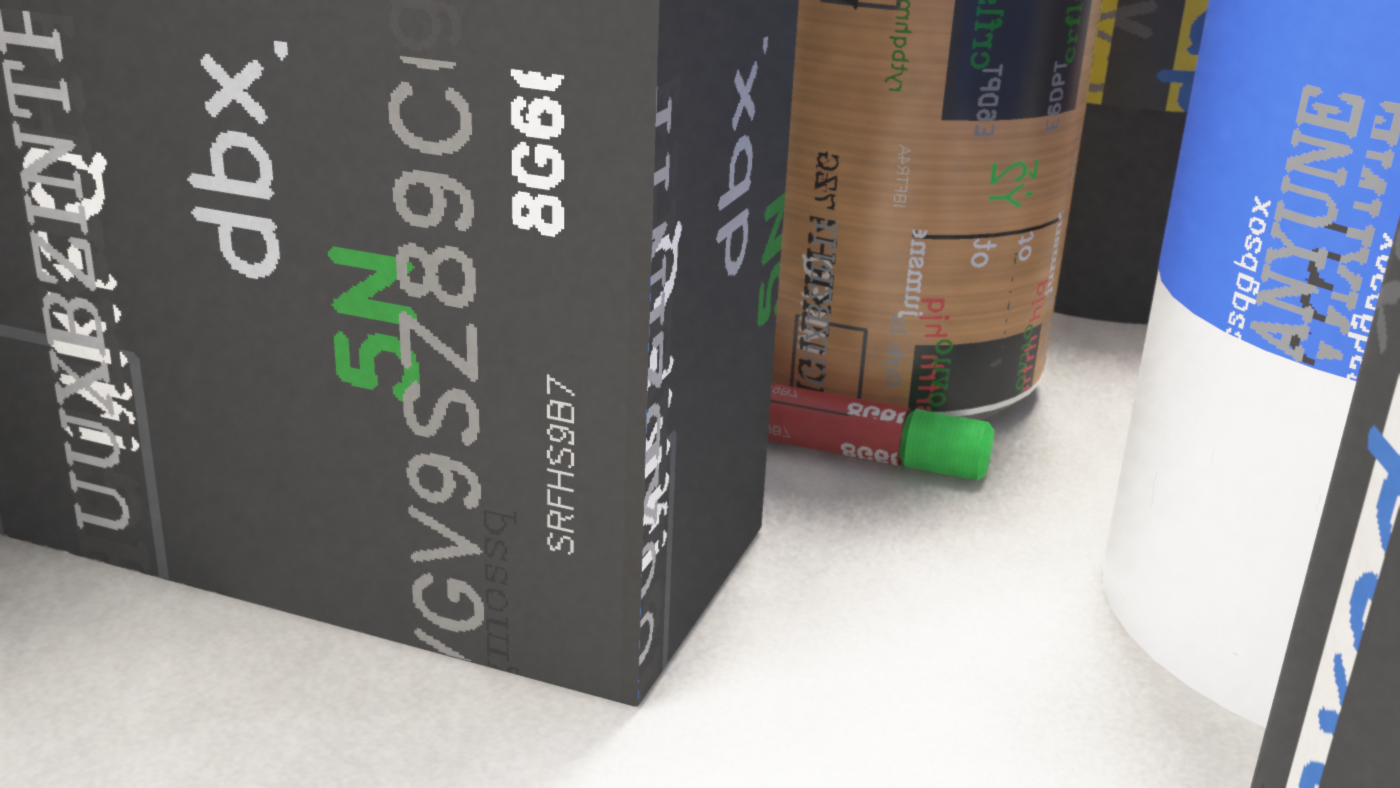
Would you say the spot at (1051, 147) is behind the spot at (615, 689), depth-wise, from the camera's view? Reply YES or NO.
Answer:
YES
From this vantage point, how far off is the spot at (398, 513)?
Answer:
approximately 14.3 centimeters
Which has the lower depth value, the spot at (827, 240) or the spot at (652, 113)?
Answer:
the spot at (652, 113)
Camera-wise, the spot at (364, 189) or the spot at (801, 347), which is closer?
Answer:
the spot at (364, 189)
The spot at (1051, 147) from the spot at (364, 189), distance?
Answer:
approximately 10.4 centimeters
